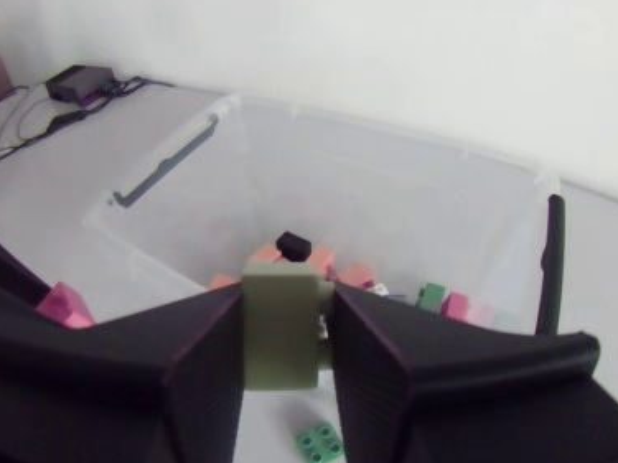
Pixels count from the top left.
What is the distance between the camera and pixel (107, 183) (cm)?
~53.9 cm
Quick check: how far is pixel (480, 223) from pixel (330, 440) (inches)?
~8.1 in
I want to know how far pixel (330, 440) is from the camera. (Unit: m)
~0.261 m
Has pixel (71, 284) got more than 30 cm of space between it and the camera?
Yes
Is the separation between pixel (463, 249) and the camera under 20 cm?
No
